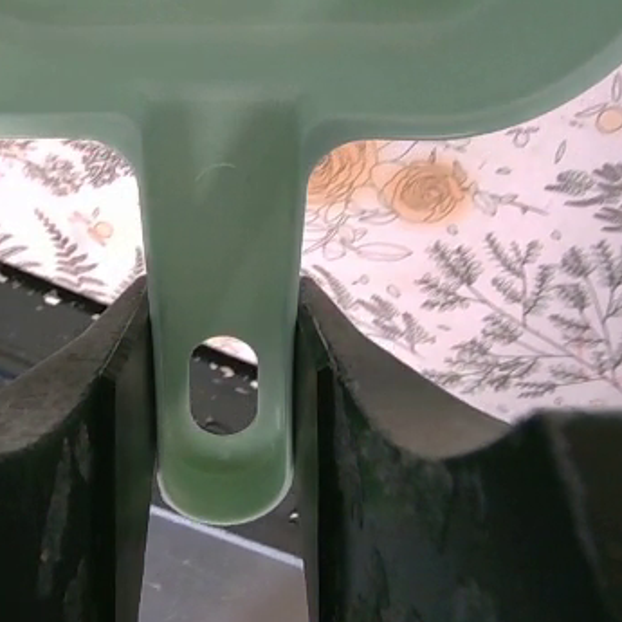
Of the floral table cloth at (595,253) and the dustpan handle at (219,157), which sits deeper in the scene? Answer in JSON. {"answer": "floral table cloth"}
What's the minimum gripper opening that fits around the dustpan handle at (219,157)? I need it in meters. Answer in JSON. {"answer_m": 0.024}
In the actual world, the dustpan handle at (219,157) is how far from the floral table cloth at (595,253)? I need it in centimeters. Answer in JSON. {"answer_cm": 20.8}
